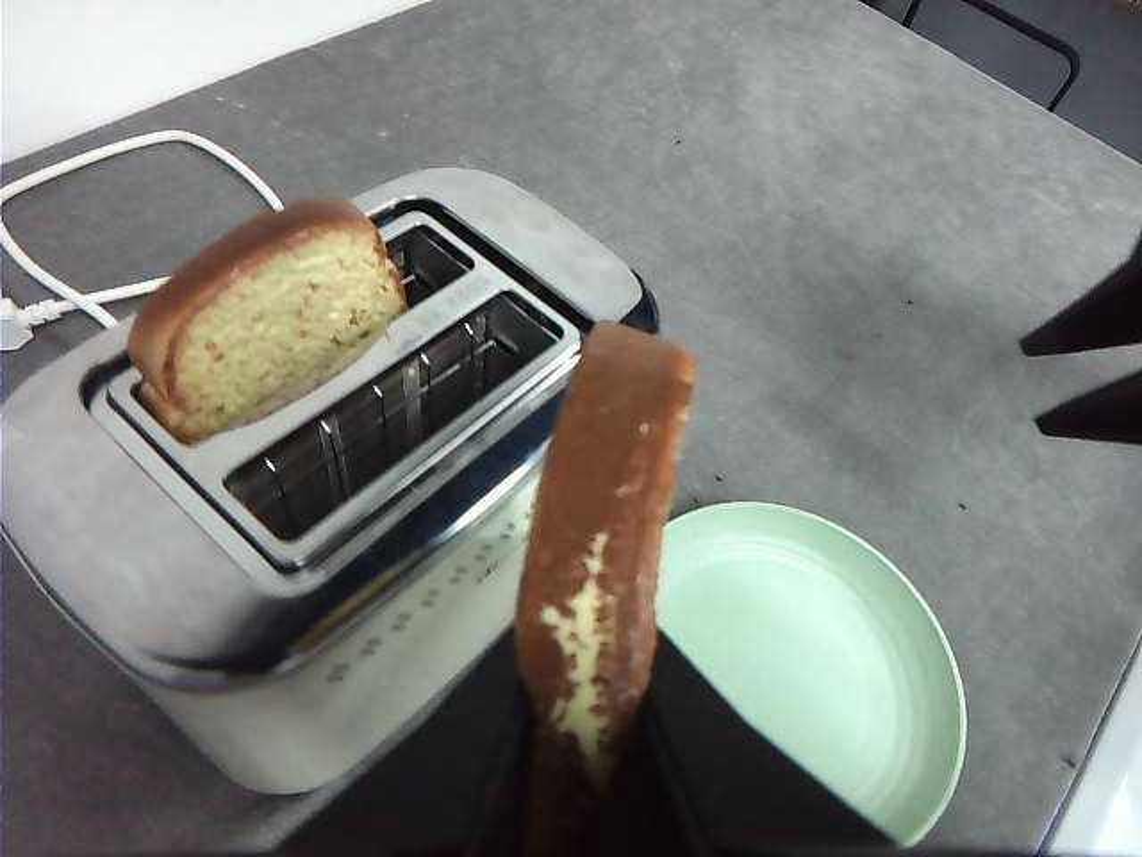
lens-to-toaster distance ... 10 in.
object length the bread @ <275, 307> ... 4 in.
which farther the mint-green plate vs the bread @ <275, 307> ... The mint-green plate.
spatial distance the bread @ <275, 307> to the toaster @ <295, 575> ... 4 in.
